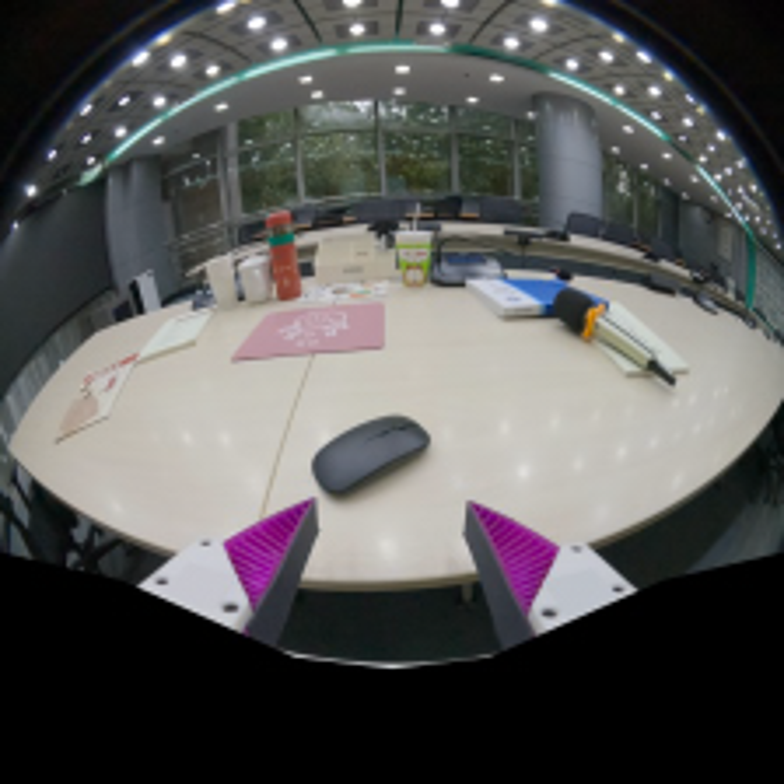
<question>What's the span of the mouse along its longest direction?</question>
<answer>Roughly 4.2 inches at its longest.</answer>
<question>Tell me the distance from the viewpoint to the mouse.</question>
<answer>That's 10.2 inches.</answer>
